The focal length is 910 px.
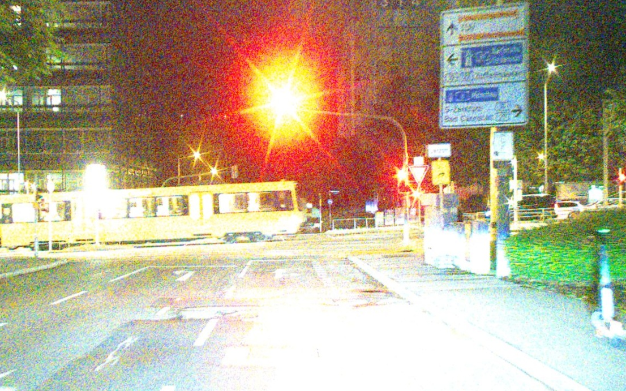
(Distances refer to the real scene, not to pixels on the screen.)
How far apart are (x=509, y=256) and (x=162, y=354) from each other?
1042 centimetres

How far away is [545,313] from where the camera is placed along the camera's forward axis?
504 inches

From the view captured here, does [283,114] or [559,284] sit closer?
[559,284]

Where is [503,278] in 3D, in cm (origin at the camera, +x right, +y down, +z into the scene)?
(399, 166, 1904)

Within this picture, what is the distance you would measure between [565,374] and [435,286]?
960 centimetres

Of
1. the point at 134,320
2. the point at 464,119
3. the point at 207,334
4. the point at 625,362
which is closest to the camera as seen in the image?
the point at 625,362

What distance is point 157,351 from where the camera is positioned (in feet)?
36.0

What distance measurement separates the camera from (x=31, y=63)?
21.1m

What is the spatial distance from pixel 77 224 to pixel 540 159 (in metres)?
41.3

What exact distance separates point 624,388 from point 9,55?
17.0 metres

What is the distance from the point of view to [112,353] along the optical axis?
10.7 m

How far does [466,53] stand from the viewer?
2022 centimetres

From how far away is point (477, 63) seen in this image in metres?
20.0

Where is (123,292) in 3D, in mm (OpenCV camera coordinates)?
(-4005, 1951, 19287)

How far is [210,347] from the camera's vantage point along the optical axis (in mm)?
10931

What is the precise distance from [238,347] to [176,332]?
5.53ft

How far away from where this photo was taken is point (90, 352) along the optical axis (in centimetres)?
1098

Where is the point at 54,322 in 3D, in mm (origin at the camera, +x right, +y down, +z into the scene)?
(-3862, 1815, 13661)

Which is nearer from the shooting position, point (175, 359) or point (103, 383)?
point (103, 383)

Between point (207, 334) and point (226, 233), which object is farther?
point (226, 233)

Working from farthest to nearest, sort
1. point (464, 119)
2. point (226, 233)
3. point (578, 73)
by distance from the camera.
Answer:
1. point (578, 73)
2. point (226, 233)
3. point (464, 119)

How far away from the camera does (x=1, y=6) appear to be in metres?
20.6

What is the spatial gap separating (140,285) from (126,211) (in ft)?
123
